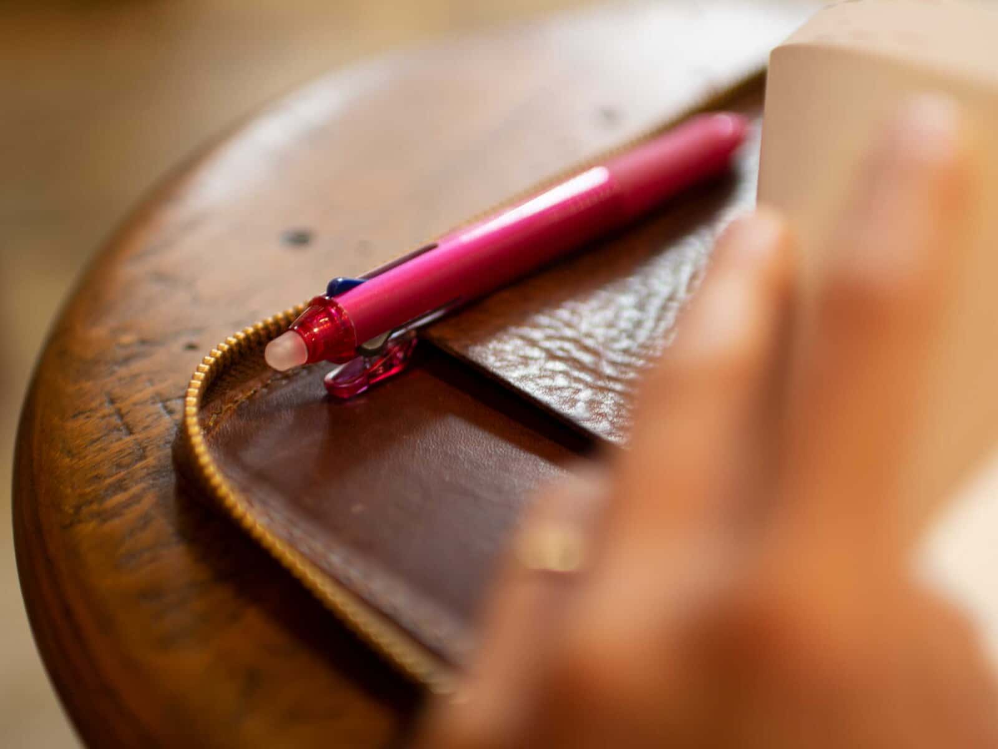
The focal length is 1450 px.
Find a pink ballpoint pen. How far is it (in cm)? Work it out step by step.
Pixel: (496, 253)
Edge pixels: (277, 369), (743, 121)
Span in pixels = sqrt((743 - 277)^2 + (369 - 121)^2) = 528 px
Real span: about 11.4 cm
Distance from the camera = focal length * real span / span in pixels = 1450 * 11.4 / 528 = 31.3 cm
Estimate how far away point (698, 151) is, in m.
0.35
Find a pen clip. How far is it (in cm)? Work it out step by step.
Pixel: (372, 364)
Edge pixels: (329, 392), (415, 336)
Span in pixels = sqrt((415 - 329)^2 + (392 - 336)^2) = 103 px
Real span: about 2.1 cm
Distance from the camera = focal length * real span / span in pixels = 1450 * 2.1 / 103 = 29.6 cm
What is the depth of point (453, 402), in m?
0.29
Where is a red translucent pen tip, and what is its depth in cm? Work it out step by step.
Pixel: (327, 332)
Edge pixels: (309, 304), (345, 361)
Span in pixels = sqrt((345 - 309)^2 + (361 - 304)^2) = 67 px
Real span: about 1.3 cm
Distance from the camera = focal length * real span / span in pixels = 1450 * 1.3 / 67 = 28.1 cm
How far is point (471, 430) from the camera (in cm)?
27.8
